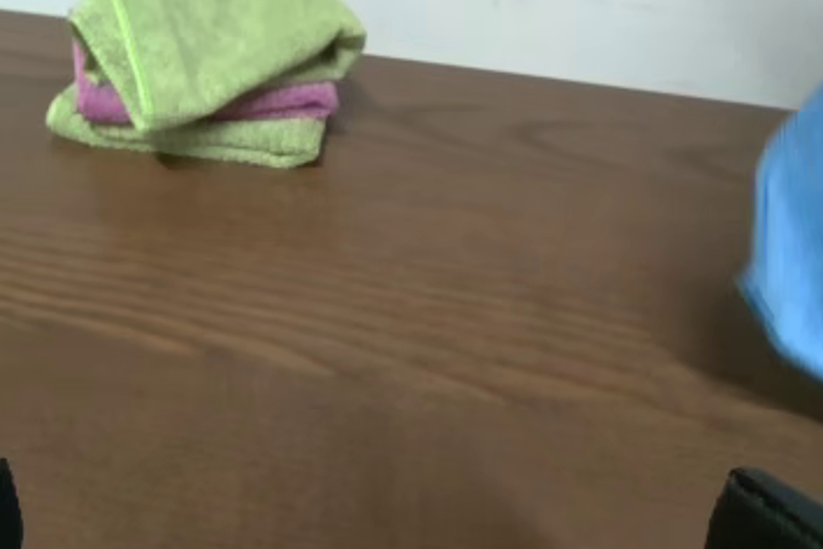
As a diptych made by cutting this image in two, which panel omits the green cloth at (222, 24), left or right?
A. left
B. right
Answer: B
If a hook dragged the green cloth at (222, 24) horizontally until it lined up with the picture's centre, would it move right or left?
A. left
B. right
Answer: B
